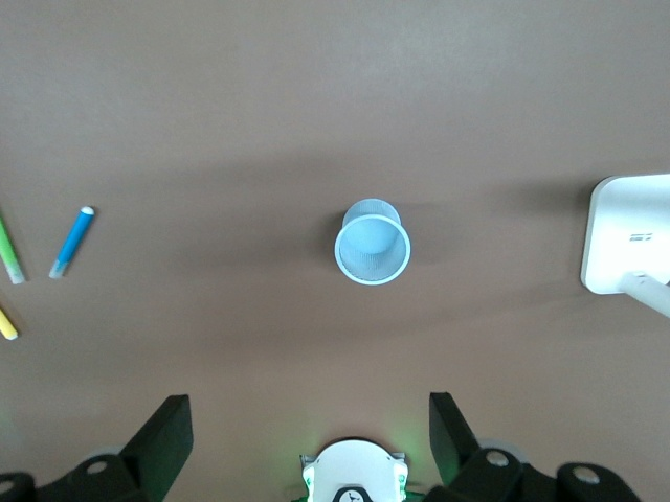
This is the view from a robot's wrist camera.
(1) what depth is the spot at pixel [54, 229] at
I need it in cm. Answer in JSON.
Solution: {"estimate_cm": 59.7}
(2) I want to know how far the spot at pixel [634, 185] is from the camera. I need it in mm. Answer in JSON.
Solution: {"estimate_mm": 526}
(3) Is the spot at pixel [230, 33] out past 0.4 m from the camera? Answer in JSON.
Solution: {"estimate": true}
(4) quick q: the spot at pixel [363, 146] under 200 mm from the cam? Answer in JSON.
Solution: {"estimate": false}
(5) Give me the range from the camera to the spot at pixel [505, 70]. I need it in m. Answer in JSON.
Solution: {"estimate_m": 0.498}
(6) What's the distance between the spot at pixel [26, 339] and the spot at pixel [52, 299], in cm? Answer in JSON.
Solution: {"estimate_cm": 9.9}
